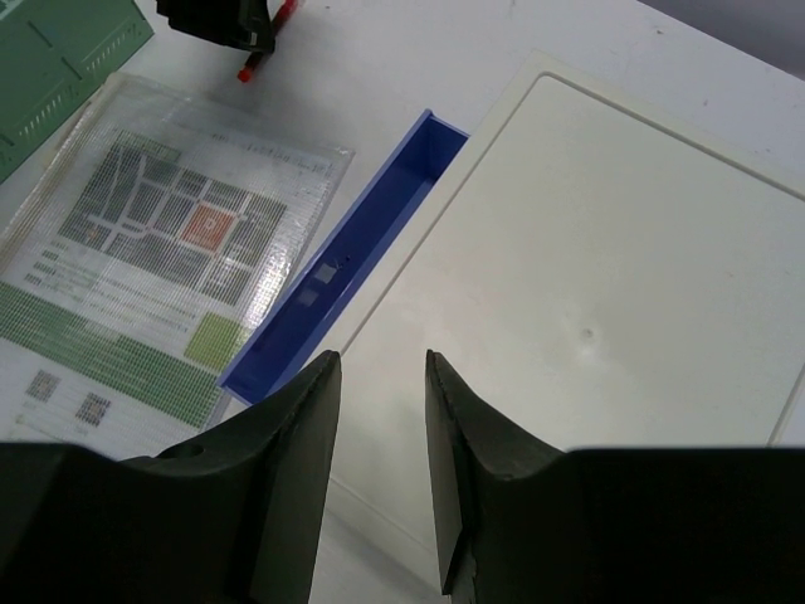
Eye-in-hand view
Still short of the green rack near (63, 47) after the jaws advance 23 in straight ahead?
No.
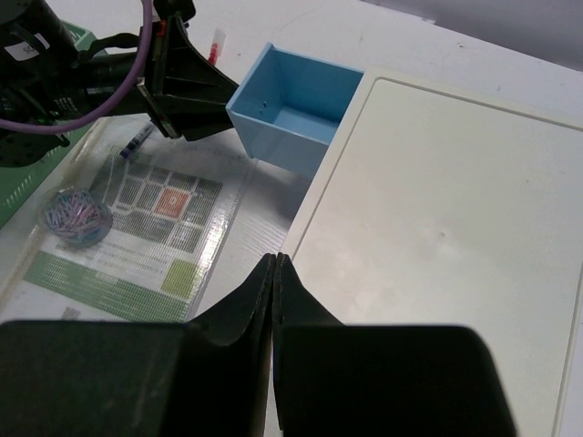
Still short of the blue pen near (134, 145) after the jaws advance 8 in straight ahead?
Yes.
